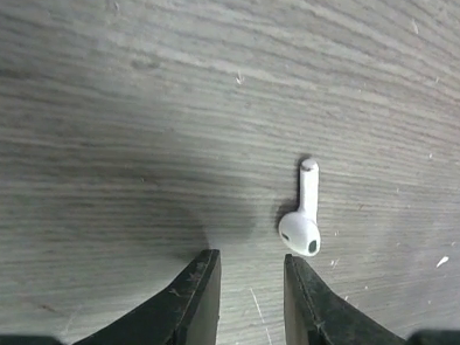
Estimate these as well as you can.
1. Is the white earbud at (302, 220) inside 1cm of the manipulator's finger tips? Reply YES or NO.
NO
